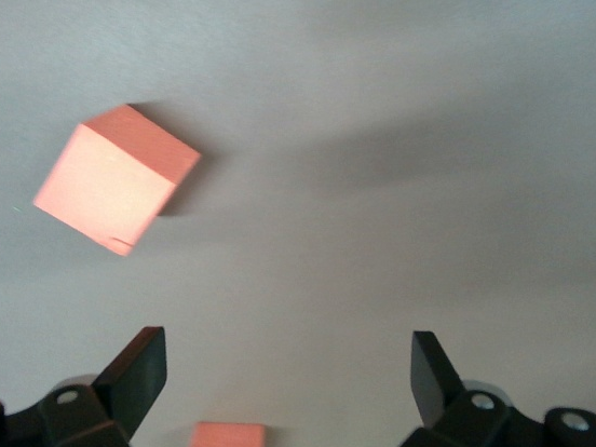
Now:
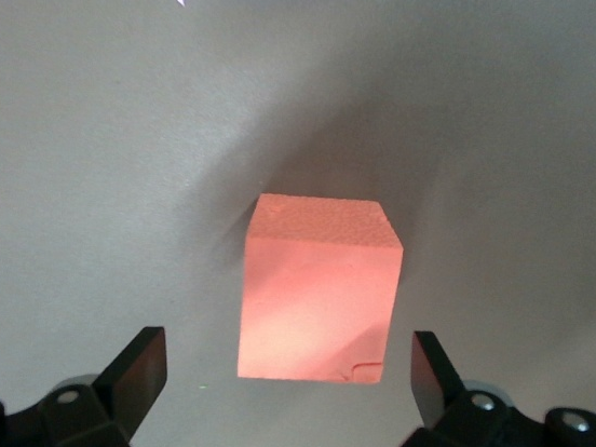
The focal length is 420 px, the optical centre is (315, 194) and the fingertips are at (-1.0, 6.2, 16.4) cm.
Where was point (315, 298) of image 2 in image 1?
[106, 183]
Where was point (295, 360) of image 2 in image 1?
[75, 213]
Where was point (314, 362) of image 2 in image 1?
[86, 221]
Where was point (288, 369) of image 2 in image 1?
[68, 217]
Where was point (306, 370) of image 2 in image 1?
[78, 223]
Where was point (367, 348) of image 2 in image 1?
[124, 231]
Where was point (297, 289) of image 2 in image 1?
[97, 172]
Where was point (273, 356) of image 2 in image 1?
[63, 204]
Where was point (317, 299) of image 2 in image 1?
[107, 185]
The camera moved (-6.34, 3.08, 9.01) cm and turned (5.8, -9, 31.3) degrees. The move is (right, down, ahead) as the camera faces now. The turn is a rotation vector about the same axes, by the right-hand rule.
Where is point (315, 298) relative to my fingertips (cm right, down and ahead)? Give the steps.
Match in image 1: (106, 183)
Lens distortion: small
With the camera's turn undone = (106, 183) rotated by (-5.8, 9, -31.3) degrees = (212, 311)
Disparity in x = 212 - 315 = -103 px
Pixels from centre = 212 - 315 = -103 px
Depth = (focal length * move right - pixels from centre * move ahead) / disparity = (420 * (-6.34) - (-103) * 9.01) / (-103) = (-2662.8 - (-928.03)) / (-103) = -1734.77 / (-103) = 16.8 cm
Right of the camera = (x - centre x) * depth / focal length = (315 - 315) * 16.8 / 420 = 0.0 cm
Down from the camera = (y - centre y) * depth / focal length = (298 - 194) * 16.8 / 420 = 4.2 cm
Offset = (right, down, depth) - fingertips = (0.0, 4.2, 16.8) - (-1.0, 6.2, 16.4) = (1.0, -2.0, 0.4) cm
If I closed now, would that point be between the fingertips? no
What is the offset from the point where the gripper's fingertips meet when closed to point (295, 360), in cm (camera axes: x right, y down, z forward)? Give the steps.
Match in image 1: (75, 213)
Lens distortion: small
With the camera's turn undone = (75, 213) rotated by (-5.8, 9, -31.3) degrees = (201, 351)
Disparity in x = 201 - 295 = -94 px
Pixels from centre = 201 - 315 = -114 px
Depth = (focal length * move right - pixels from centre * move ahead) / disparity = (420 * (-6.34) - (-114) * 9.01) / (-94) = (-2662.8 - (-1027.14)) / (-94) = -1635.66 / (-94) = 17.4 cm
Right of the camera = (x - centre x) * depth / focal length = (295 - 315) * 17.4 / 420 = -0.8 cm
Down from the camera = (y - centre y) * depth / focal length = (360 - 194) * 17.4 / 420 = 6.9 cm
Offset = (right, down, depth) - fingertips = (-0.8, 6.9, 17.4) - (-1.0, 6.2, 16.4) = (0.2, 0.7, 1.0) cm
If I closed now, would that point be between the fingertips? maybe
